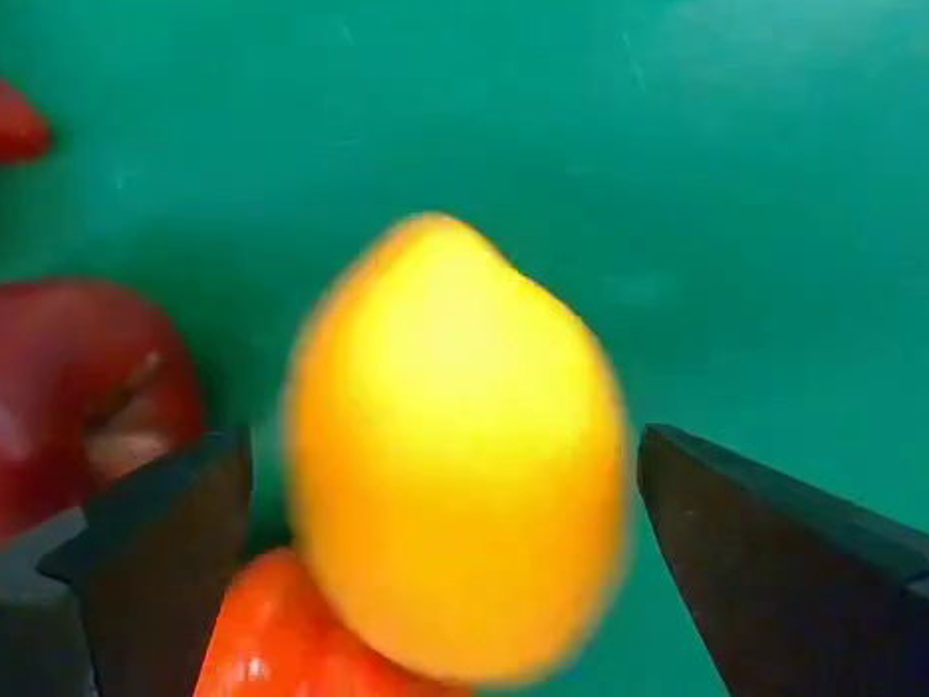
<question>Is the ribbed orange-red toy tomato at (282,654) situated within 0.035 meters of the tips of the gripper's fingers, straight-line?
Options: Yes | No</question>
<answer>No</answer>
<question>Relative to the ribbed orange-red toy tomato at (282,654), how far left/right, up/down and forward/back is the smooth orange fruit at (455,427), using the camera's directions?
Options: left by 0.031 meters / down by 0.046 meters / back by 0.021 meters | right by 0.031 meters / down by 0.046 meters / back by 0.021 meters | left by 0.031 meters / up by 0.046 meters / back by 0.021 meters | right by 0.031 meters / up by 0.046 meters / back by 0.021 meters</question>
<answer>right by 0.031 meters / up by 0.046 meters / back by 0.021 meters</answer>
